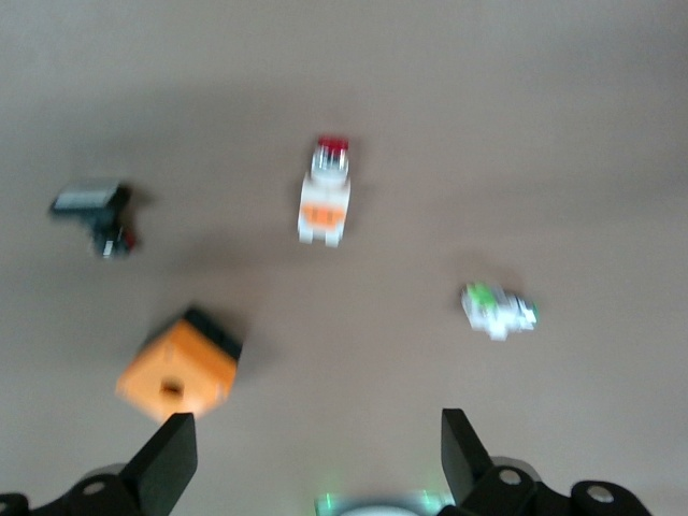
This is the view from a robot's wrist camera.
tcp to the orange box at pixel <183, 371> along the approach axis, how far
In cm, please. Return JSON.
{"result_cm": 18.8}

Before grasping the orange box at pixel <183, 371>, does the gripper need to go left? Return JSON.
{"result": true}

